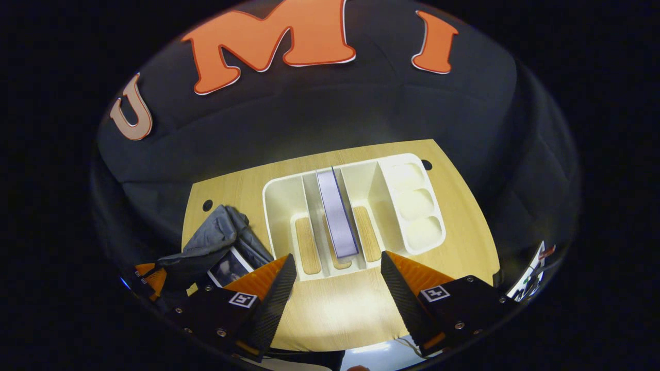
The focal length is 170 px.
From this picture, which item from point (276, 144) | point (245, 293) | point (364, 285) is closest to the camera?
point (245, 293)

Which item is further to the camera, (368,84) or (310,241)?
(310,241)

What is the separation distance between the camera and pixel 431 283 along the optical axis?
0.075 meters

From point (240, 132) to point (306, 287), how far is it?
21.13 inches

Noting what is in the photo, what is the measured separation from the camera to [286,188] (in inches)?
13.78

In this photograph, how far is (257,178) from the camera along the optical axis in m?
0.575

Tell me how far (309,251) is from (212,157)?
1.586 ft

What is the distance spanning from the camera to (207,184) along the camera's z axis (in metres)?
0.585

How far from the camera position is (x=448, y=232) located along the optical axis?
16.16 inches

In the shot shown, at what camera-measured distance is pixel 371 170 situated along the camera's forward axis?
361 millimetres

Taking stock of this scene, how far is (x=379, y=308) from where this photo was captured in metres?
0.322

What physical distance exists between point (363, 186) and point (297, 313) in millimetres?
447

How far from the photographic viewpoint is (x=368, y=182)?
0.401 m

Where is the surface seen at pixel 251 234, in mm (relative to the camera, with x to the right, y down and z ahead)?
(-230, 148, 429)

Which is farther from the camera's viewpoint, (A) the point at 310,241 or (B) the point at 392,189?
(A) the point at 310,241

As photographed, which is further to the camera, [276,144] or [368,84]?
[276,144]

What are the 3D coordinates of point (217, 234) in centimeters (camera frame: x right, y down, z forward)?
(-33.8, 15.2, 39.5)

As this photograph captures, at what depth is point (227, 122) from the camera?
14.06 inches

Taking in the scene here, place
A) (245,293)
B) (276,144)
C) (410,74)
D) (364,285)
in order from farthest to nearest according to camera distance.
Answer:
1. (276,144)
2. (364,285)
3. (410,74)
4. (245,293)

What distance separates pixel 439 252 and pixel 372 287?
0.233 meters

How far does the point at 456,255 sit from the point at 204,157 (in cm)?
91.5

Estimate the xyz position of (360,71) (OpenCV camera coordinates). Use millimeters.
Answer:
(65, -294, 272)

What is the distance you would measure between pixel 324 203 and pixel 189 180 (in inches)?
27.20
